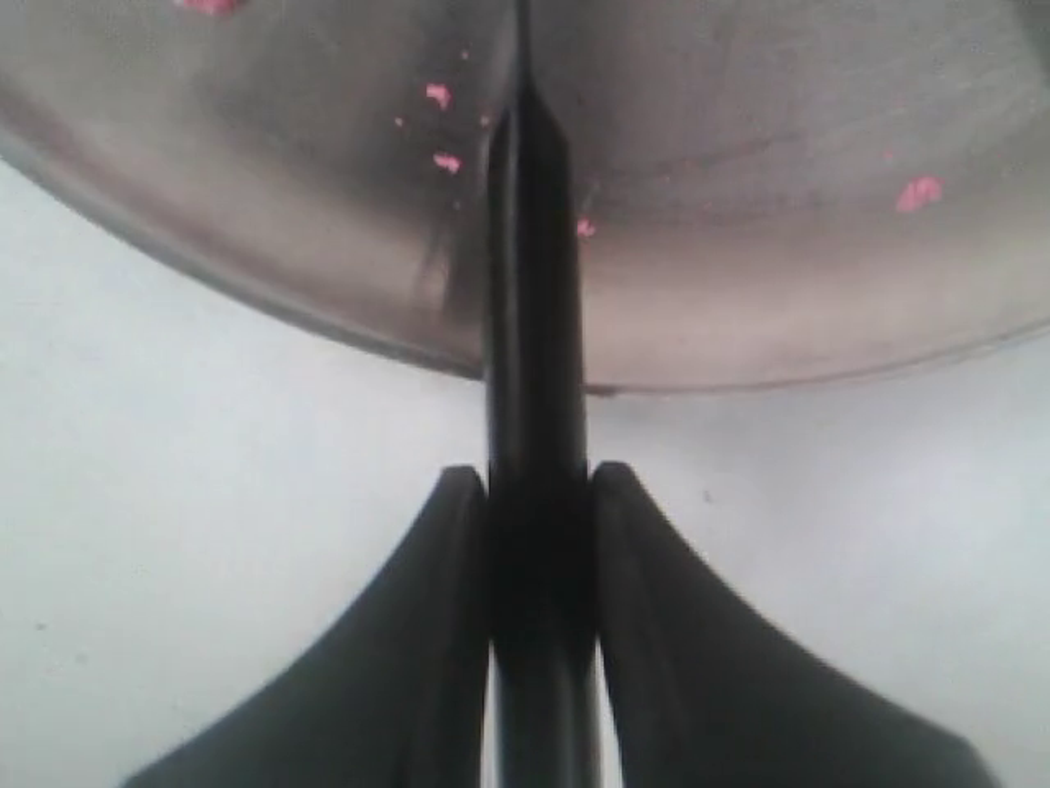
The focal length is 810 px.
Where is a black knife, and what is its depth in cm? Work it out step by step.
Pixel: (535, 278)
Edge pixels: (488, 396), (583, 393)
Size in pixels = sqrt((583 - 488)^2 + (396 - 393)^2) = 95 px
Physical size: about 1.4 cm
Depth = focal length * physical size / size in pixels = 810 * 1.4 / 95 = 11.9 cm
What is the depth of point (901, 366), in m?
0.144
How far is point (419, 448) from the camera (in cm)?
16.3
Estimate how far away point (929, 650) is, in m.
0.188
